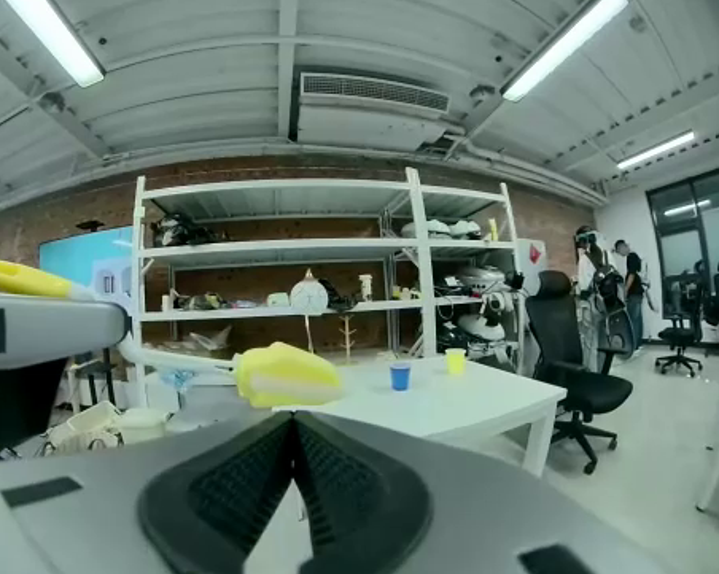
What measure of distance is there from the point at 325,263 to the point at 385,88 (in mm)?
1548

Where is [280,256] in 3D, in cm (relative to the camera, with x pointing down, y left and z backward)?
(-24.7, 61.7, -183.0)

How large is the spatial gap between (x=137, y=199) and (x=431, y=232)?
215.3 cm

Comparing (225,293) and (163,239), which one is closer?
(163,239)

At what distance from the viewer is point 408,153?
7.882ft

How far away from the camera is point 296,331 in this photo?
2.042 meters

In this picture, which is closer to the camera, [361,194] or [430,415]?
[430,415]

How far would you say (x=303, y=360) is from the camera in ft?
0.567

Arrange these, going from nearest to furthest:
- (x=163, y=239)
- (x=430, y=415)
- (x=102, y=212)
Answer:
(x=430, y=415), (x=163, y=239), (x=102, y=212)

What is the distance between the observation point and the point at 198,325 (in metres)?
1.762

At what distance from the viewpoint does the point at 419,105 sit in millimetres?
1786

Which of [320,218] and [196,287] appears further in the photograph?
[320,218]

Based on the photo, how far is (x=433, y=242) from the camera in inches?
69.70

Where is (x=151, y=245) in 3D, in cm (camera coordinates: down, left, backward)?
(-31.6, 143.1, -127.8)

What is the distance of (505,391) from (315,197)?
1.709 m

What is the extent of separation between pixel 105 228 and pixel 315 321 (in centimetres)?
198.0

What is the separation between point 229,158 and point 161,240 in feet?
4.112

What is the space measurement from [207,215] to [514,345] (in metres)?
2.842

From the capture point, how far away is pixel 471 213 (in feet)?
8.023

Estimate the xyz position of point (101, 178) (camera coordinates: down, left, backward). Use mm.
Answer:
(-1234, 2628, -1497)

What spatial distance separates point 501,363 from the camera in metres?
2.018

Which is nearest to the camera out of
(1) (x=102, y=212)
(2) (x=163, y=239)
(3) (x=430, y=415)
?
(3) (x=430, y=415)

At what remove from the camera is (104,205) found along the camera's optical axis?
59.27 inches
